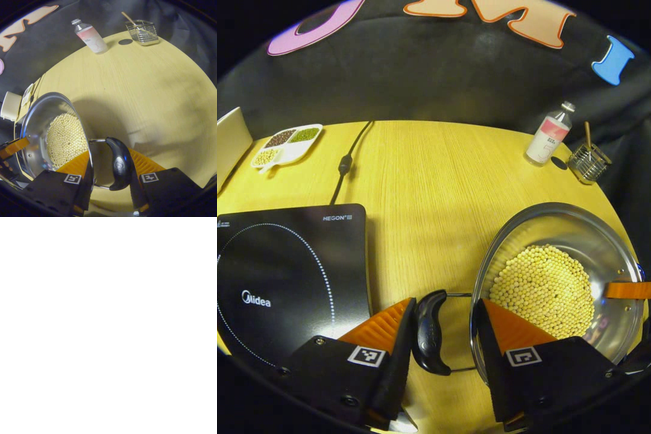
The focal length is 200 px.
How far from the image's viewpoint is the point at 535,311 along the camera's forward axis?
164 mm

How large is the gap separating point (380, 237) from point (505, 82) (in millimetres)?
443

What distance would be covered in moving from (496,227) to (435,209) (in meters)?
0.09

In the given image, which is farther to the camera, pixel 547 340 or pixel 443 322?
pixel 443 322

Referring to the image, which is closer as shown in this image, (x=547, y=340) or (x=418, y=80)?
(x=547, y=340)

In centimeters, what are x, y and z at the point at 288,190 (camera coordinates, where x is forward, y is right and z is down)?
(25.2, -24.2, -5.0)

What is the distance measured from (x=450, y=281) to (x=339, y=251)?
131 mm

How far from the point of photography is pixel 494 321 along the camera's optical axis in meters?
0.10

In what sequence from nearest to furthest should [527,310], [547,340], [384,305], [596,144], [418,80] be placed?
1. [547,340]
2. [527,310]
3. [384,305]
4. [418,80]
5. [596,144]

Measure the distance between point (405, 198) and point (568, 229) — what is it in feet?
0.74

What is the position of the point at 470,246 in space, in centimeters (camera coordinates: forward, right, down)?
(24.8, 4.8, 4.4)

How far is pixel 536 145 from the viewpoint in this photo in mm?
331

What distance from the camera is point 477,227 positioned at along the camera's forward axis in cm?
26.7

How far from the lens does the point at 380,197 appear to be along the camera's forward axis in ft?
0.89

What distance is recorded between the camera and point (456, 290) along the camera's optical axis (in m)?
0.21

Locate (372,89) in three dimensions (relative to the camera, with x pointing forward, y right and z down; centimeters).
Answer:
(30.7, -13.6, -30.6)

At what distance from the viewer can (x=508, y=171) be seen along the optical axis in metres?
0.35

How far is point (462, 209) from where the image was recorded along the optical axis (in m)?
0.28

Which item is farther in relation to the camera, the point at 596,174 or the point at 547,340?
the point at 596,174

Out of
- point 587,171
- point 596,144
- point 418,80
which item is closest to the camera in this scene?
point 418,80

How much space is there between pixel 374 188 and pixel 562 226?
26.5 cm

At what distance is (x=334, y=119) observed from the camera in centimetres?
35.7

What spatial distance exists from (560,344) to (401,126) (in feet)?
1.54
